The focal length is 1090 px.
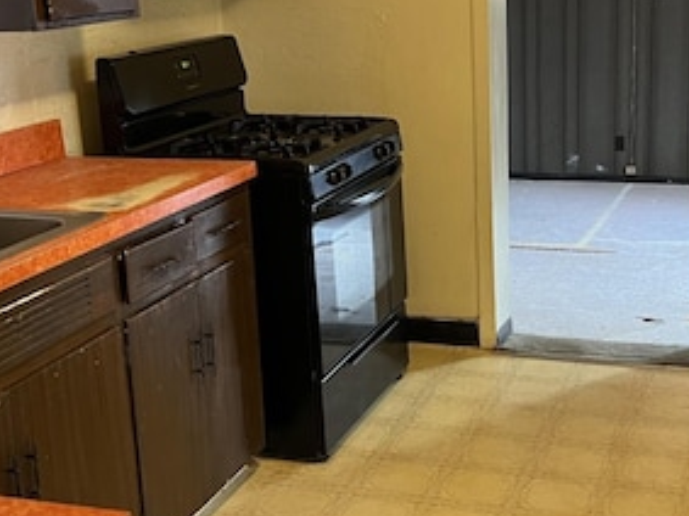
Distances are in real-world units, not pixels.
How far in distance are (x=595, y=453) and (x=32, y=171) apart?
1817mm

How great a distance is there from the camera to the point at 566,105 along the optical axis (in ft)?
25.7

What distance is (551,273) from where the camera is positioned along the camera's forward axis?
5278mm

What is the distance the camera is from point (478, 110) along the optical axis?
3816mm

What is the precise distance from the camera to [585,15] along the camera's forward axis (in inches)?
300

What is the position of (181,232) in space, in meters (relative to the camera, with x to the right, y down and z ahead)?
(-0.40, -0.07, 2.78)

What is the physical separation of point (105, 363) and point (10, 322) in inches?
13.7

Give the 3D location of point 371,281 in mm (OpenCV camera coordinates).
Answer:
(91, 74, 3592)

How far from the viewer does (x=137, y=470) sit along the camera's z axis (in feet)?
8.76

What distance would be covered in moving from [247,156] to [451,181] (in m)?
1.02

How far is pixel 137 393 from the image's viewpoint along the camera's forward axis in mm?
2660

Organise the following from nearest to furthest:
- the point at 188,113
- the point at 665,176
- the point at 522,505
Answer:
the point at 522,505 < the point at 188,113 < the point at 665,176

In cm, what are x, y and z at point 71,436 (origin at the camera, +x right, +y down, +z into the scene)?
(-58, 38, 243)

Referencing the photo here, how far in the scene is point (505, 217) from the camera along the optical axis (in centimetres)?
412

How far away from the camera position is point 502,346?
410 cm

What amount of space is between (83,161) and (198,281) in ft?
2.01

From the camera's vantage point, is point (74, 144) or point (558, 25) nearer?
point (74, 144)

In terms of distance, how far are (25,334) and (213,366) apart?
773mm

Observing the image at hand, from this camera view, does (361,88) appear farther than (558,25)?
No

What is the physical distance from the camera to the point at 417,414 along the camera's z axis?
3.59 m

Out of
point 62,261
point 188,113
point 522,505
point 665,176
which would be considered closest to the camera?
point 62,261

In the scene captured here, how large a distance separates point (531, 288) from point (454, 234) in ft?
3.80

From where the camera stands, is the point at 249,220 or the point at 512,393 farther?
the point at 512,393
